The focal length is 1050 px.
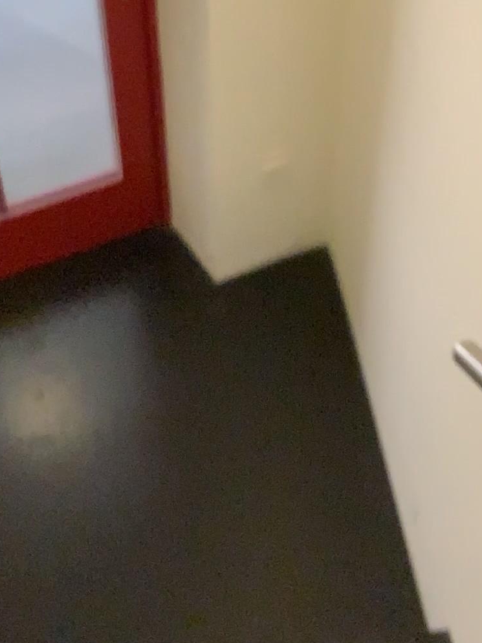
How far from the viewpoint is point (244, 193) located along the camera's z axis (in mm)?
2973

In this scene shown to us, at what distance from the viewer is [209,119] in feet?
8.94

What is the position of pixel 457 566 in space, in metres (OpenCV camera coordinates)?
(0.41, 0.47, 2.08)

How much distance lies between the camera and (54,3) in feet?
10.7

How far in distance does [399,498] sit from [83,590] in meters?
0.77

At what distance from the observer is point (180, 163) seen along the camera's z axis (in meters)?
2.95

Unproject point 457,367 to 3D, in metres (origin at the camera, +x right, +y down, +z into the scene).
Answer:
(0.38, 0.08, 1.89)

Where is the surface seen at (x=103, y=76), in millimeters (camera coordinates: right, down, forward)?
(-470, -836, 3512)

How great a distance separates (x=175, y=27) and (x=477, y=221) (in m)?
1.28

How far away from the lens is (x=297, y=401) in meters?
2.90

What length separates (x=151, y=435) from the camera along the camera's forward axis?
282 centimetres

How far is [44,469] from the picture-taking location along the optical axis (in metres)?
2.75

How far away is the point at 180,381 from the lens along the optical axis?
2.95 m

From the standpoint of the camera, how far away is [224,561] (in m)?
2.56
